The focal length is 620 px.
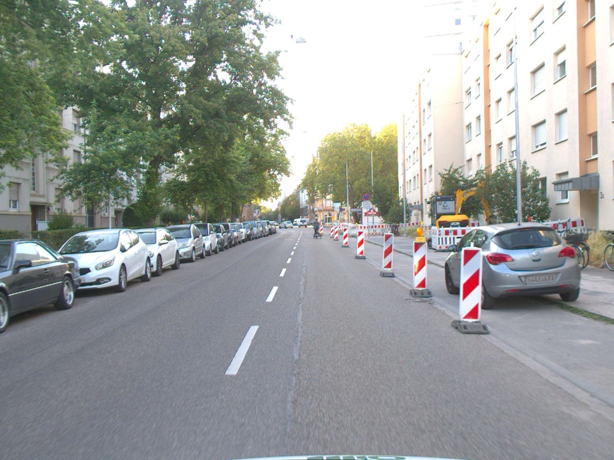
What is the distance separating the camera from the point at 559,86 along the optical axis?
28.8m

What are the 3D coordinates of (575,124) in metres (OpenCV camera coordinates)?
(11.84, -4.44, 27.06)

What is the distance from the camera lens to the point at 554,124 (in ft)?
97.5

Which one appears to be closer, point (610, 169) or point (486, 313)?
point (486, 313)

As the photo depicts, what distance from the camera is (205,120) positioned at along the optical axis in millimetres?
37153

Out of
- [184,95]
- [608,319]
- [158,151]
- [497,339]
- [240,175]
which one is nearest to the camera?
[497,339]

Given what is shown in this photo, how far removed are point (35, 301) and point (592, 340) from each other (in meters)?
8.65

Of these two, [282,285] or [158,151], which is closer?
[282,285]

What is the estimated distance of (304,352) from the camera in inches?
296

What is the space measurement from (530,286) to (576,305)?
33.5 inches

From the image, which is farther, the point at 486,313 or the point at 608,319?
the point at 486,313

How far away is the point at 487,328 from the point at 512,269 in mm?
2234

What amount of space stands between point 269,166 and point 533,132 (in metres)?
48.6

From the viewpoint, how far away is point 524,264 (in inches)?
426

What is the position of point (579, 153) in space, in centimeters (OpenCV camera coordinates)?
(1181, -318, 2656)

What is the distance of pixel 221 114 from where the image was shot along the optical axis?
3780cm

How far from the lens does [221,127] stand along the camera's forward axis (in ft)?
123

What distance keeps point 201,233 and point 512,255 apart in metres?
19.1

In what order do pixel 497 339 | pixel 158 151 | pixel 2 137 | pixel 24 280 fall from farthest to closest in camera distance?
1. pixel 158 151
2. pixel 2 137
3. pixel 24 280
4. pixel 497 339

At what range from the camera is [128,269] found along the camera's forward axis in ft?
49.8

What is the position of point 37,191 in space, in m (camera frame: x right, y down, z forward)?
(-18.14, -2.51, 42.18)

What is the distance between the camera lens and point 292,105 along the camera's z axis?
132 ft

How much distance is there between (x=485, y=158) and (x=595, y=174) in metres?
20.6
